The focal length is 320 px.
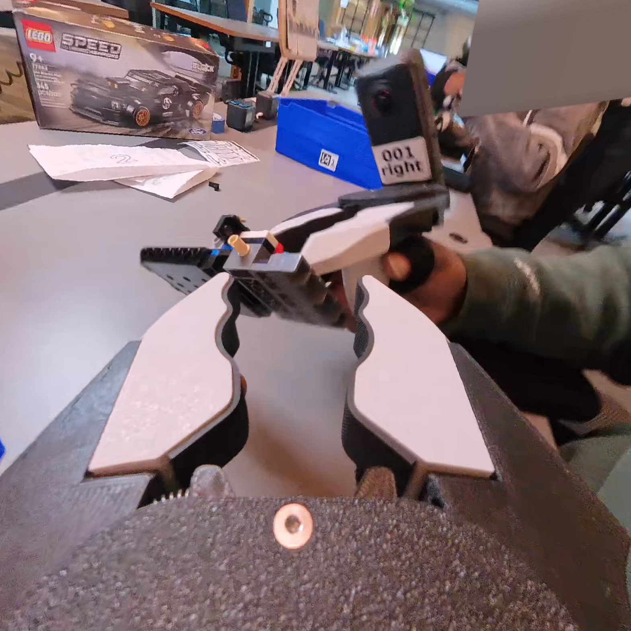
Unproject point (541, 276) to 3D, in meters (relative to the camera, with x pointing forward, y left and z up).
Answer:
(0.294, -0.197, 0.035)

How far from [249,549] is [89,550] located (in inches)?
0.89

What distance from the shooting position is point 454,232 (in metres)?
0.61

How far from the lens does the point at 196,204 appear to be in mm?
420

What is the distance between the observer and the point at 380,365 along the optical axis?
8.5 cm

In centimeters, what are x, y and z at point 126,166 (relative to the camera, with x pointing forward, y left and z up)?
(39.0, 24.0, 18.9)

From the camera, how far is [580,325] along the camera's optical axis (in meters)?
0.30

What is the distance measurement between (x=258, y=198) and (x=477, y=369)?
46.0cm

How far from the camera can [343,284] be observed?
169 millimetres

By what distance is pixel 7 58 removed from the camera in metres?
2.72

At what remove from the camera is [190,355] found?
0.08 meters

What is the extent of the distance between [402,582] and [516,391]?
30.8cm

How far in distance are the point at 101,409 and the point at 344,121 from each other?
86.8 cm

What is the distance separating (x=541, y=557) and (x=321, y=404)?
203mm

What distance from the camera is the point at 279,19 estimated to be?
2.786 ft

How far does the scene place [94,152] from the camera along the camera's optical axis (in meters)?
0.43

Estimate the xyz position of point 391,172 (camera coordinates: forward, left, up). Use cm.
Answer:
(24.8, -5.8, 11.1)

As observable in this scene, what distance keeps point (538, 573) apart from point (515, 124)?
98.2 cm
